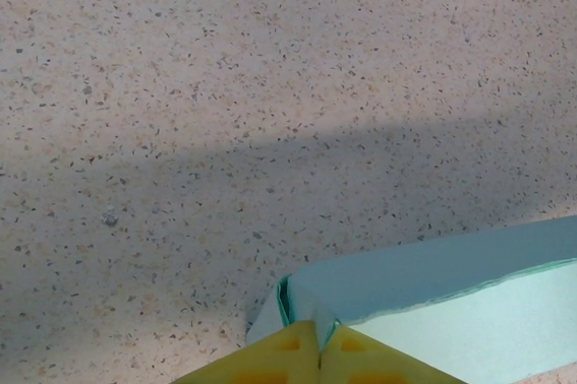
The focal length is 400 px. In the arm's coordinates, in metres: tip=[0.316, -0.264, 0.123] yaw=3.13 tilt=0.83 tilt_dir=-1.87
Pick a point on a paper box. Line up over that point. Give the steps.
Paper box: pixel (508, 305)
Going straight down, the gripper lands at: (252, 338)
Error right in the picture ≈ 0.059 m
Error up in the picture ≈ 0.011 m
Picture right, in the arm's axes = (cos(yaw), sin(yaw)) = (cos(3.13), sin(3.13)) = (-1.000, 0.012)
Picture up, in the arm's axes = (-sin(yaw), cos(yaw)) = (-0.012, -1.000)
Move = error right × picture right + error up × picture up = 0.059 × (-1.000, 0.012) + 0.011 × (-0.012, -1.000) = (-0.059, -0.010) m
New position = tip + move = (0.316, -0.264) + (-0.059, -0.010) = (0.257, -0.274) m
Length of the move = √((-0.059)² + (-0.010)²) = 0.060 m
Lined up already (within 0.02 m)? 0.060 ≥ 0.02, so no
